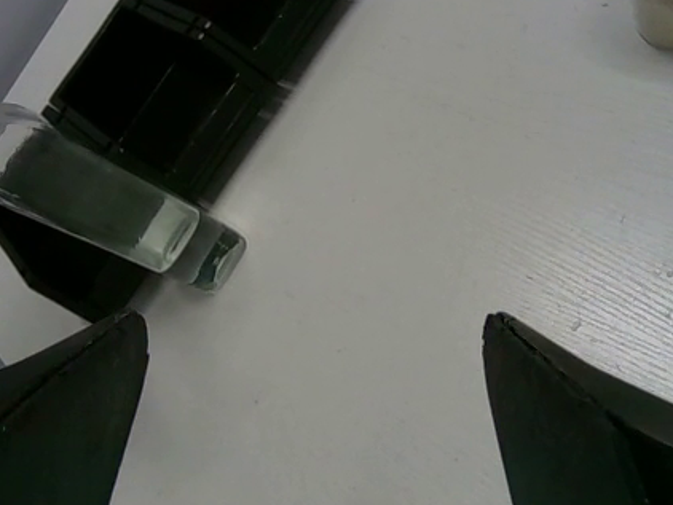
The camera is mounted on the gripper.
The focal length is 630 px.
Input: Can you tell how far the point at (625, 145) is from the camera? Round it. Tell me briefly.
Output: It's roughly 37 centimetres from the lens.
Input: Camera distance of the point at (262, 191)? Round it. Tell me briefly.
Output: The depth is 50 centimetres.
Input: If I'm looking through this camera, how far away is the point at (562, 489)? Round it. Tell me briefly.
Output: It's roughly 10 centimetres from the lens.
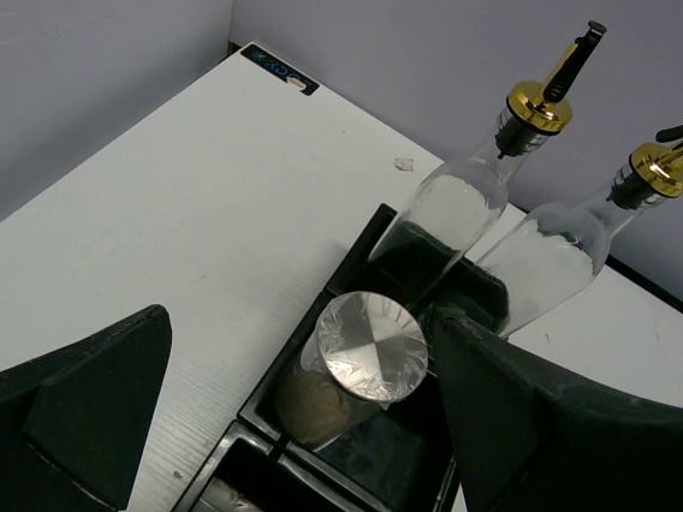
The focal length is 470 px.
Input: Can you tell how far the point at (159, 321) is from the camera? Round it. Tell me briefly.
Output: It's roughly 14 centimetres from the lens.
Input: Camera distance of the point at (158, 210)? Round it. Tell me briefly.
Output: The depth is 45 centimetres.
Input: If I'm looking through this camera, how far away is the point at (523, 16)? Round it. Tell me briefly.
Output: It's roughly 51 centimetres from the lens.
